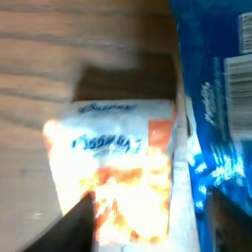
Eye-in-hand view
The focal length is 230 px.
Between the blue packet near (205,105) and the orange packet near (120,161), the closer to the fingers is the orange packet.
